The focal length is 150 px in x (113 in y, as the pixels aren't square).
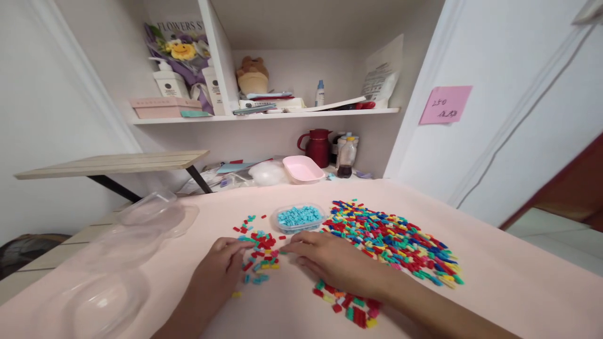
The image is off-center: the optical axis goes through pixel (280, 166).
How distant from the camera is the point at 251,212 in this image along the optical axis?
0.431m

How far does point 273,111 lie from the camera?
1.576 feet

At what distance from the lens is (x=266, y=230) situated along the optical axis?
358 mm

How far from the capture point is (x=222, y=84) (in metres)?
0.410

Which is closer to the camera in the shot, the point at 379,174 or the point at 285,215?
the point at 285,215

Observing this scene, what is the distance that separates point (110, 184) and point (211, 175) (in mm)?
336

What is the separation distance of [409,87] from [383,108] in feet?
0.287

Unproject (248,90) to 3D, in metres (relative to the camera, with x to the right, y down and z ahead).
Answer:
(-0.129, -0.409, 0.603)

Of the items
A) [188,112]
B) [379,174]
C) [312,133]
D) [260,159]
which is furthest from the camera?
[260,159]

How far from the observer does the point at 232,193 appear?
1.703 feet

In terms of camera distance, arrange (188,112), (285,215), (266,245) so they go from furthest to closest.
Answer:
(188,112), (285,215), (266,245)

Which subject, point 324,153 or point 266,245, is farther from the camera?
point 324,153

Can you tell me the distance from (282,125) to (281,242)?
793 mm

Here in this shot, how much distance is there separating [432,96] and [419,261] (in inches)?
23.20

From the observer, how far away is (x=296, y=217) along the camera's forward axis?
346 millimetres

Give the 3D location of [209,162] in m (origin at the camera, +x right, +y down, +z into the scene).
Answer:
(-0.418, -0.036, 0.882)

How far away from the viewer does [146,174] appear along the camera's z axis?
0.521m

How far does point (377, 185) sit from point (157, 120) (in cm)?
80.5

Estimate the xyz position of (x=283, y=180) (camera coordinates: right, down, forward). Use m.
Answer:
(0.015, 0.078, 0.641)

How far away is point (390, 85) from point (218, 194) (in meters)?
0.733

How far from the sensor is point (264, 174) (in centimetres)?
62.1

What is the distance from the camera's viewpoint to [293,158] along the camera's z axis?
2.215 feet

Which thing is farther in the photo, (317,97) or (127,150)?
(317,97)
